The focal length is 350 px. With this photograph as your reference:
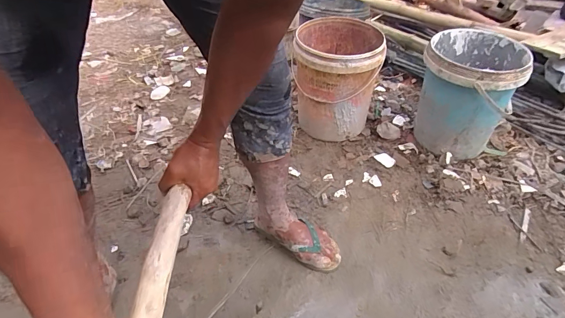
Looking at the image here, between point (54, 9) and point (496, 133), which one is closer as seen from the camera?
point (54, 9)

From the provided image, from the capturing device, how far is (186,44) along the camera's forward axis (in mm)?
1987

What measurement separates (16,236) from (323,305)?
0.519 metres

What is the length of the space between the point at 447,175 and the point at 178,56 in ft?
4.715

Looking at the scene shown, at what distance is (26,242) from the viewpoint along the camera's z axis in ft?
1.036

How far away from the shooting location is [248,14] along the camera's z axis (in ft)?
1.478

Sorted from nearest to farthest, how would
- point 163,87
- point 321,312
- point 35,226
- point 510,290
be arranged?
point 35,226, point 321,312, point 510,290, point 163,87

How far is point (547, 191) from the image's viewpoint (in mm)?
1060

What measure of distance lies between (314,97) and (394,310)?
687mm

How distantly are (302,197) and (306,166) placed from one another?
0.148 metres

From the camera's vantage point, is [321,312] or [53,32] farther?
[321,312]

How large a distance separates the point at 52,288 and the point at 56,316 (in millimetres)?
27

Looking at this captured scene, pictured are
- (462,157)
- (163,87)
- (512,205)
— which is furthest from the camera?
(163,87)

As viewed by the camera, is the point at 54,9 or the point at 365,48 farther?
the point at 365,48

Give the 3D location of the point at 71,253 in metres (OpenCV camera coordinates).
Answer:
(-0.192, 0.086, 0.336)

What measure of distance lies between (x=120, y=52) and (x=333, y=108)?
132.8cm

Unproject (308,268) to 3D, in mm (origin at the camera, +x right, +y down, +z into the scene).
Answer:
(67, 273, 888)

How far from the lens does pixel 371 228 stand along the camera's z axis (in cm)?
98.5

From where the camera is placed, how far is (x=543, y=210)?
1.017m

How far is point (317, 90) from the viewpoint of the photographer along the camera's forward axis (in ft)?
3.825

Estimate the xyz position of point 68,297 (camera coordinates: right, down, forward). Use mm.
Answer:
(-191, 123, 331)

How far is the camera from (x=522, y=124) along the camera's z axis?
4.141 ft

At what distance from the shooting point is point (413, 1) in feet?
7.181
